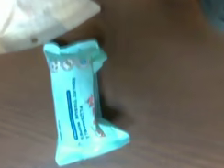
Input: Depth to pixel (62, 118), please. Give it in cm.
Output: It's 29.5 cm away.
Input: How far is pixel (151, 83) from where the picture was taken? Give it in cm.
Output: Somewhere near 33.9 cm.
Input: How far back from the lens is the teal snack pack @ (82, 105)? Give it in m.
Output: Looks like 0.286 m.
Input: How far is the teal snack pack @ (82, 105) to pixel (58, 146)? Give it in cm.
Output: Around 5.4 cm.
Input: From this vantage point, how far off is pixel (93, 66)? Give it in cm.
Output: About 30.0 cm.
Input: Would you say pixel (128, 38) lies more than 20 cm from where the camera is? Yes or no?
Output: Yes.
